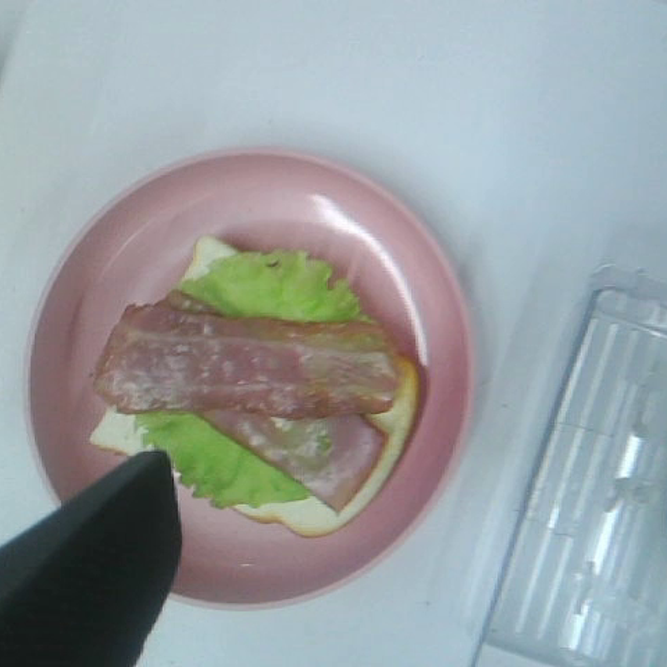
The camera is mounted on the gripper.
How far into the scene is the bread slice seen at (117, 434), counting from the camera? Roughly 32.2 cm.
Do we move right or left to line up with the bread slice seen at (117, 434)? Left.
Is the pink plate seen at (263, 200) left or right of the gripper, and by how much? 7.0 cm left.
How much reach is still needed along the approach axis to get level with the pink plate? Roughly 23.9 cm.
